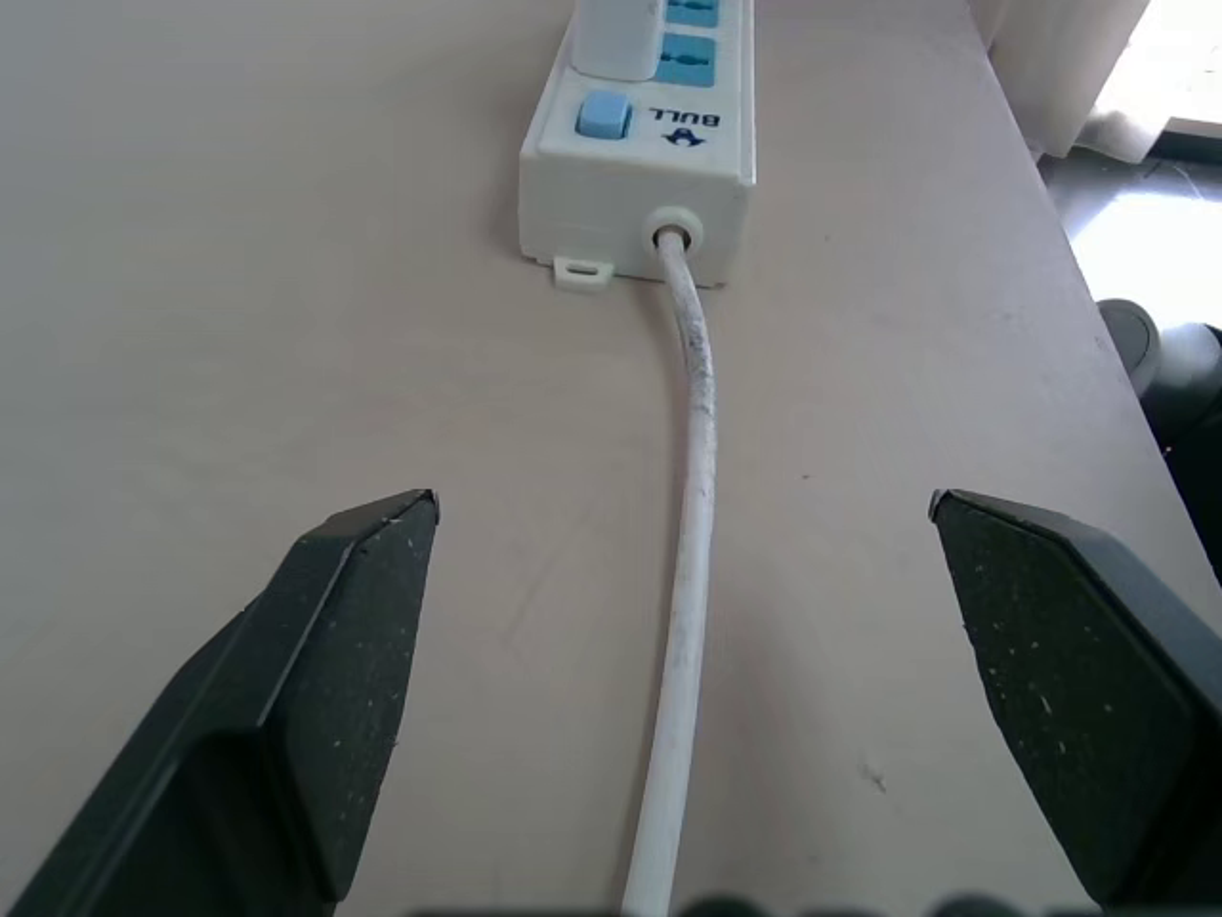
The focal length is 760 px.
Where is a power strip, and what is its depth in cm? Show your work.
Pixel: (625, 161)
Opposite edges: (524, 145), (755, 145)
Apparent size = 755 - 524 = 231 px
Real size ≈ 5.7 cm
Depth = focal length × real size / apparent size = 760 × 5.7 / 231 = 18.8 cm
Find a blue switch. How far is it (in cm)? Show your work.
Pixel: (604, 115)
Opposite edges: (579, 114), (631, 114)
Apparent size = 631 - 579 = 52 px
Real size ≈ 1.3 cm
Depth = focal length × real size / apparent size = 760 × 1.3 / 52 = 19.0 cm
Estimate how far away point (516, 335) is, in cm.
18.5
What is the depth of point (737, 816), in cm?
12.0
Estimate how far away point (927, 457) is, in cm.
17.5
